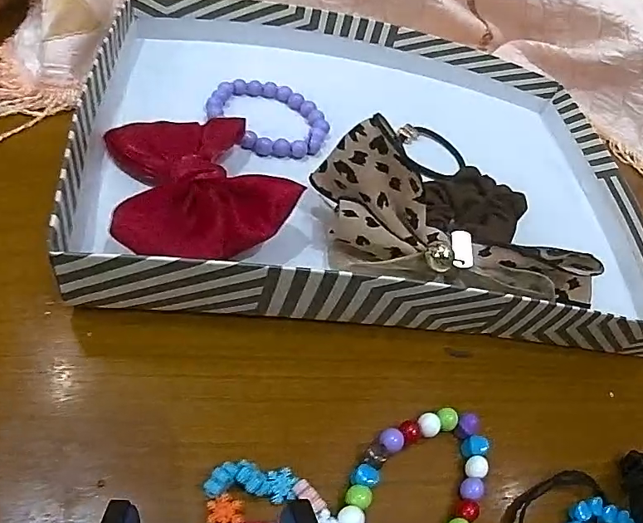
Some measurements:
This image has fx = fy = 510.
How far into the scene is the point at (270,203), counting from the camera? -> That's 0.210 metres.
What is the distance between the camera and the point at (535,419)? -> The point at (535,419) sits about 0.215 metres away.
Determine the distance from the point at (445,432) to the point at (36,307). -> Around 0.177 metres, point to point.
